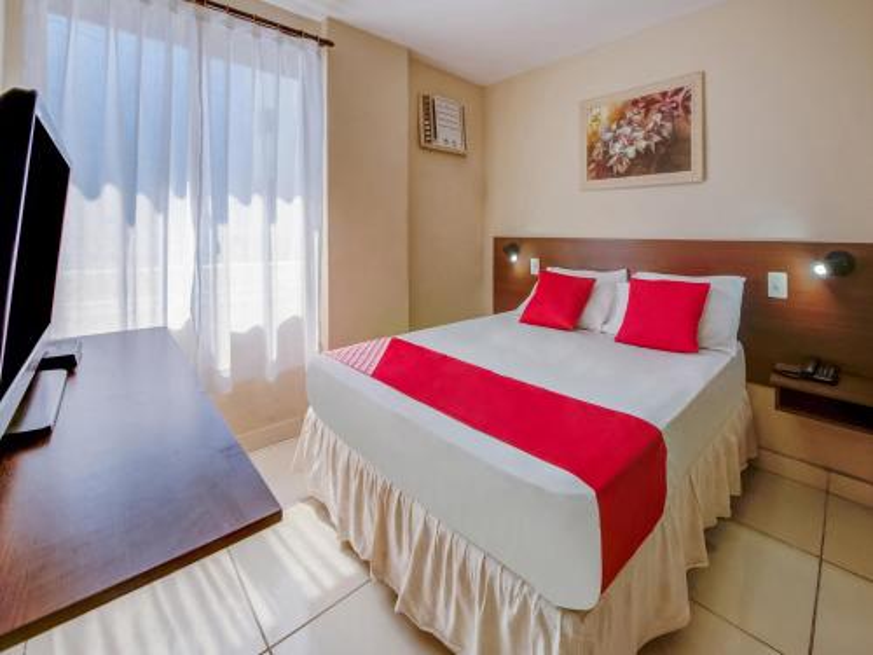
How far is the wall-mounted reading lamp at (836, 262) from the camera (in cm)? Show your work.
Edge pixels: (812, 265), (856, 263)
True span parallel to the image plane: about 20.8 cm
Apparent span = sqrt((856 - 812)^2 + (265 - 263)^2) = 44 px
Focal length: about 420 px
Depth = focal length * true span / apparent span = 420 * 20.8 / 44 = 198.5 cm
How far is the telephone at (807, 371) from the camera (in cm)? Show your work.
Edge pixels: (775, 364), (840, 374)
True span parallel to the image plane: about 31.8 cm
Apparent span = sqrt((840 - 775)^2 + (374 - 364)^2) = 66 px
Depth = focal length * true span / apparent span = 420 * 31.8 / 66 = 202.4 cm
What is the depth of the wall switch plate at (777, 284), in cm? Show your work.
Edge pixels: (778, 271), (778, 299)
True span parallel to the image plane: about 14.9 cm
Apparent span = 299 - 271 = 28 px
Depth = focal length * true span / apparent span = 420 * 14.9 / 28 = 223.5 cm
